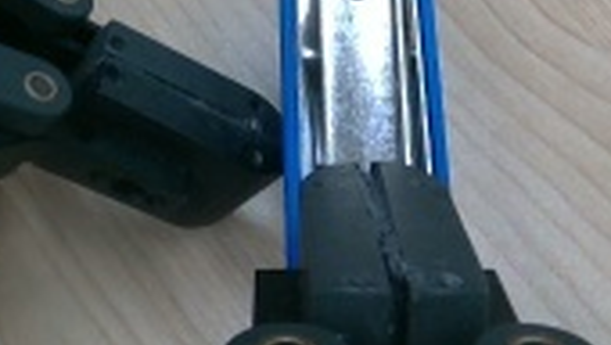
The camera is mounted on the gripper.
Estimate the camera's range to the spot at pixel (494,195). From where the picture was taken, the spot at pixel (494,195) is about 15.9 cm away.
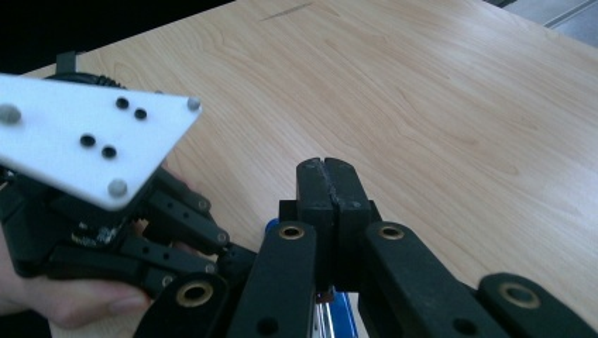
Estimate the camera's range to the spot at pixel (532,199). From where the picture was taken, the spot at pixel (532,199) is about 24.6 cm away.
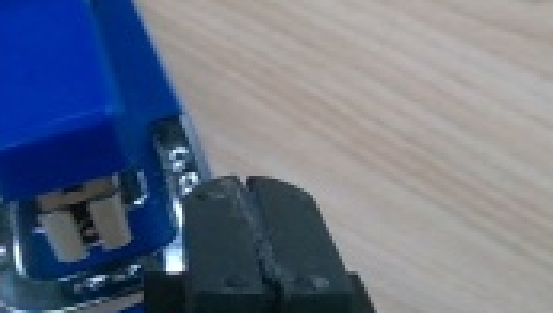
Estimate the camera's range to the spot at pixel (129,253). From where the picture was taken, the spot at pixel (129,253) is about 14.1 cm away.
